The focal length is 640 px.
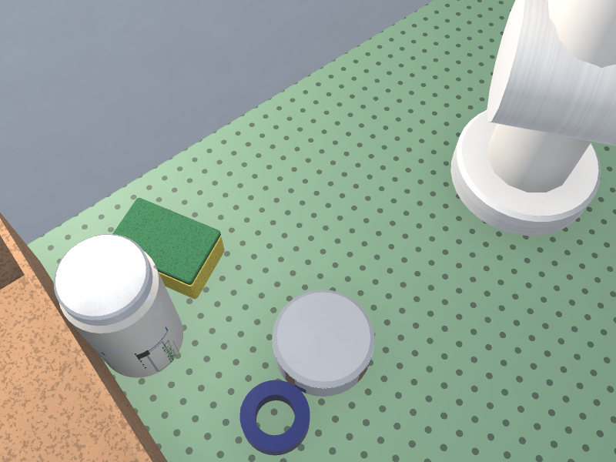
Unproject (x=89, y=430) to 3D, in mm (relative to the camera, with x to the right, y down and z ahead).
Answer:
(-177, 162, 519)

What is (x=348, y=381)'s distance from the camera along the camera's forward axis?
511 millimetres

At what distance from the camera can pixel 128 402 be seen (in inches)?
20.63

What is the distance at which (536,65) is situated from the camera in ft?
1.53

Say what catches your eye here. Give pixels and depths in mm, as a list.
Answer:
- sponge (174, 245): 561 mm
- can (323, 343): 523 mm
- jar (119, 304): 429 mm

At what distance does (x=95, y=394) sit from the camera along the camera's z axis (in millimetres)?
533

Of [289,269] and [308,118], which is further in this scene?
[308,118]

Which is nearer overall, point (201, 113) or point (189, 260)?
point (189, 260)

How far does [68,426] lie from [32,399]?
4.0 centimetres

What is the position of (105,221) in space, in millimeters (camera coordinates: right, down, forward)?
(-196, -9, 616)

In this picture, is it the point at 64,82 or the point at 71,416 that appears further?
the point at 64,82

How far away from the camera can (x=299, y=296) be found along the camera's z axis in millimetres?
544

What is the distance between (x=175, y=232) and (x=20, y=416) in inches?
7.73

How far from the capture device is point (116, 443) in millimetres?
514

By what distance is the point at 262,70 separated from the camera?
105.9cm

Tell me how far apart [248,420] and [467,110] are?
0.40 m

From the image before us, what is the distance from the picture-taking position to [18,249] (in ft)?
1.53

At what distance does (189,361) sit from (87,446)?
0.10 metres
